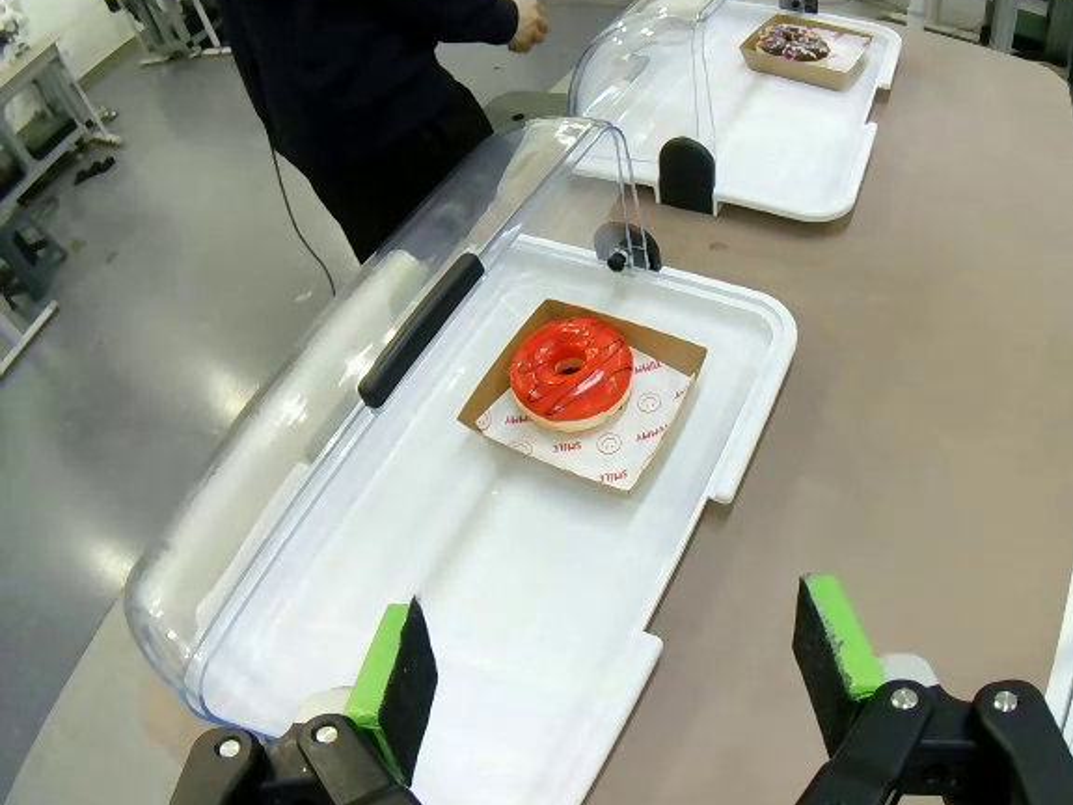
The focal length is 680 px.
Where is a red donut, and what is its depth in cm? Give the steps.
Location: (572, 369)
Edge pixels: (511, 375), (632, 375)
Apparent size = 632 - 511 = 121 px
Real size: about 8.9 cm
Depth = focal length * real size / apparent size = 680 * 8.9 / 121 = 50.0 cm
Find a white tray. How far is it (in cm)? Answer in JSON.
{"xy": [541, 571], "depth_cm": 43.9}
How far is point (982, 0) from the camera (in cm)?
245.5
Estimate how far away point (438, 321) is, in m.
0.318
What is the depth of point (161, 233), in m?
2.455
